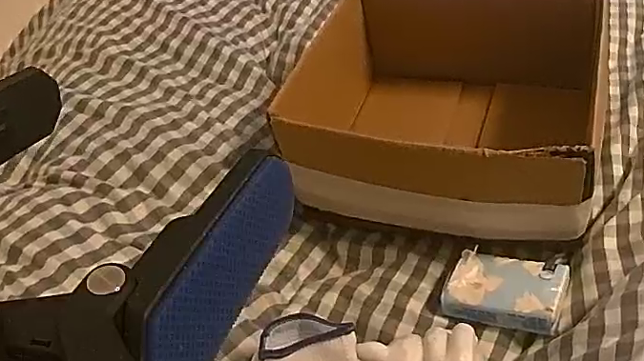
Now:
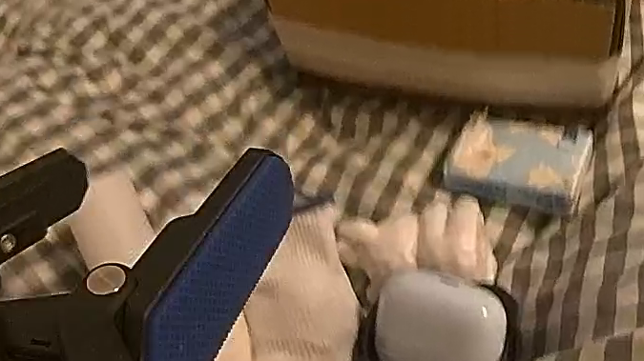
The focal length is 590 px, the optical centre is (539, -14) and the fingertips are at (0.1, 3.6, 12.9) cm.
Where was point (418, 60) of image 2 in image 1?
[413, 202]
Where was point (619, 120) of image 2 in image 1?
[592, 253]
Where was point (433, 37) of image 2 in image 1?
[428, 186]
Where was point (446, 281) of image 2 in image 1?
out of view
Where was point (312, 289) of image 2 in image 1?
out of view
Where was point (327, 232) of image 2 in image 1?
[350, 354]
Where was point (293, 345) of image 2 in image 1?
out of view
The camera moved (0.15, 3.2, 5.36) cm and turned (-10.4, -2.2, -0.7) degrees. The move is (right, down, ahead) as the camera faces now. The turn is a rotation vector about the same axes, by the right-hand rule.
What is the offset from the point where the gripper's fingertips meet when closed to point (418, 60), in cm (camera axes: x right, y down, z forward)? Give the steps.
In image 1: (413, 202)
Lens distortion: too large to triangulate
Depth by eye ≈ 34.0 cm
Right of the camera ≈ -7.1 cm
Down from the camera ≈ 4.4 cm
Offset = (right, down, depth) - fingertips = (-7.1, 4.4, 34.0) - (0.1, 3.6, 12.9) = (-7.2, 0.8, 21.1) cm
Would the fingertips close on that exact spot? no
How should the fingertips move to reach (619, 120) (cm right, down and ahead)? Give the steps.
In image 1: (592, 253)
Lens distortion: too large to triangulate
Depth by eye ≈ 34.5 cm
Right of the camera ≈ 4.8 cm
Down from the camera ≈ 8.1 cm
Offset = (right, down, depth) - fingertips = (4.8, 8.1, 34.5) - (0.1, 3.6, 12.9) = (4.7, 4.5, 21.6) cm
Would the fingertips close on that exact spot? no
